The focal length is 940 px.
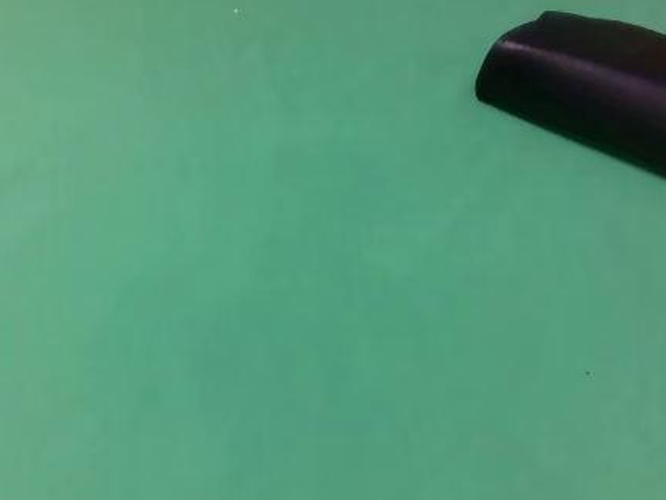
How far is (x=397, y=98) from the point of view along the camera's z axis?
1.563 feet

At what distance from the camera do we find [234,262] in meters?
0.415

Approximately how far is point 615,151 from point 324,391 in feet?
0.619

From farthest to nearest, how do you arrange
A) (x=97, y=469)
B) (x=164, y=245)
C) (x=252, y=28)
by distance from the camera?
(x=252, y=28)
(x=164, y=245)
(x=97, y=469)

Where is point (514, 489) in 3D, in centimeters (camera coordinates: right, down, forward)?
(6.9, 9.1, 36.1)

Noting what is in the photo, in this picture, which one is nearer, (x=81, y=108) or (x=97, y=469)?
(x=97, y=469)

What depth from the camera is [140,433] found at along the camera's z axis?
366 mm

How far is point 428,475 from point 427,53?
0.757 ft

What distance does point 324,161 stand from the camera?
0.451m

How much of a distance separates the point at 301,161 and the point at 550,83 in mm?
121

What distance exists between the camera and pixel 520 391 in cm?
38.6

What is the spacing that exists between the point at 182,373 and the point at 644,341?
19.3 centimetres

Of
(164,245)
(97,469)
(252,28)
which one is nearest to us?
(97,469)

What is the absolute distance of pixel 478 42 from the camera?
19.78 inches

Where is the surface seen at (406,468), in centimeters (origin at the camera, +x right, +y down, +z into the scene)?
(2.8, 8.4, 36.3)

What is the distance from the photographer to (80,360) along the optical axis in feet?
1.256

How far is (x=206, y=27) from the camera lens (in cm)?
50.0

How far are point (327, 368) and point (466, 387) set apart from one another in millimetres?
57

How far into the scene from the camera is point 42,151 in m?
0.446

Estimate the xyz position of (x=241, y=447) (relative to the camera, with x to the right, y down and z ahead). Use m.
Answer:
(-0.035, 0.077, 0.365)

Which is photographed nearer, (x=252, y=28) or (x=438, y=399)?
(x=438, y=399)

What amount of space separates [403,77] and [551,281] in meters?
0.136

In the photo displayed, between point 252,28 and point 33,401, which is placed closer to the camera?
point 33,401
